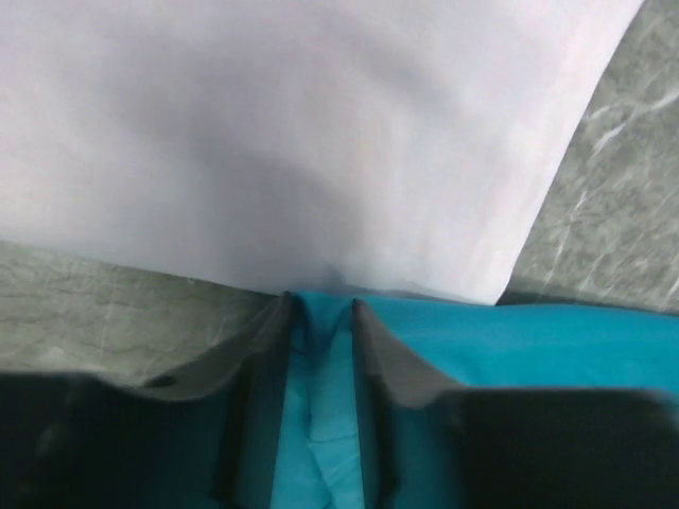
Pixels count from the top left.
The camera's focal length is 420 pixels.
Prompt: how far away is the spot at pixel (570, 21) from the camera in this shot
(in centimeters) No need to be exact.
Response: 16 centimeters

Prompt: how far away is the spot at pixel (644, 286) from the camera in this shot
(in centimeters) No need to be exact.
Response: 27 centimeters

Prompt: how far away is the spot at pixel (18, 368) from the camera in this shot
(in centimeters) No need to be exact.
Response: 15 centimeters

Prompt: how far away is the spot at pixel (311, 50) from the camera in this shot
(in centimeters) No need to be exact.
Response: 13 centimeters

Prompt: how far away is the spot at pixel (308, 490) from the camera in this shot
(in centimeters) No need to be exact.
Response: 19 centimeters

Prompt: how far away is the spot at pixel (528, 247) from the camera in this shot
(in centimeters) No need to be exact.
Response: 22 centimeters

